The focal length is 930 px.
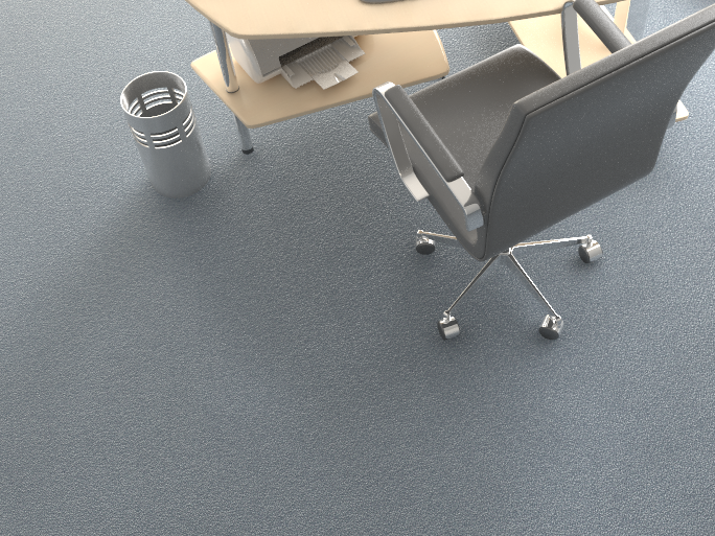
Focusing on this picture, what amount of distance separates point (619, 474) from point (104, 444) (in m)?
1.38

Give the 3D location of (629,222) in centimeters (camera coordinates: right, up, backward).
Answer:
(82, 14, -285)

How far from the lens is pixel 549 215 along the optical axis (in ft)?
7.17

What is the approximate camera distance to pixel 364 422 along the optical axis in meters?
2.52

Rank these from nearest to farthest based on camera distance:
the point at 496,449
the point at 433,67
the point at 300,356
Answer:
the point at 496,449, the point at 300,356, the point at 433,67

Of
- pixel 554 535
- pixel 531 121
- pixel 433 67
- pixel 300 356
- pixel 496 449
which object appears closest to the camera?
pixel 531 121

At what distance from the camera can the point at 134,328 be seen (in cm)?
276

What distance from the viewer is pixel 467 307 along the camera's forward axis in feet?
8.90

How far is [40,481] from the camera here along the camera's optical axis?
97.7 inches

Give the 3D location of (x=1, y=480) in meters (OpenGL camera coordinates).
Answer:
(-0.98, -0.58, -2.49)

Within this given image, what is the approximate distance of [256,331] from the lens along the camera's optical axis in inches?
107

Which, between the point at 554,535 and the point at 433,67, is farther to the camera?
the point at 433,67

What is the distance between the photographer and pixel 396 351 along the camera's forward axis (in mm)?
2641

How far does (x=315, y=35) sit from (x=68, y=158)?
1.25 meters

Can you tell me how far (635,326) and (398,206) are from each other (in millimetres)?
808

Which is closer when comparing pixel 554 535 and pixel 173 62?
pixel 554 535

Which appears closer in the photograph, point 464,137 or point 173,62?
point 464,137

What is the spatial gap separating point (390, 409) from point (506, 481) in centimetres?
36

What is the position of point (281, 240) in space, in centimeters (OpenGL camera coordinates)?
(-24, 9, -292)

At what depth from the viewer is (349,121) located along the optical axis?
321 cm

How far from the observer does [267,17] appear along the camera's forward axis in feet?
7.96

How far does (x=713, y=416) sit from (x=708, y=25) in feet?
3.60

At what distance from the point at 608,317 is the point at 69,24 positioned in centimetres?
239
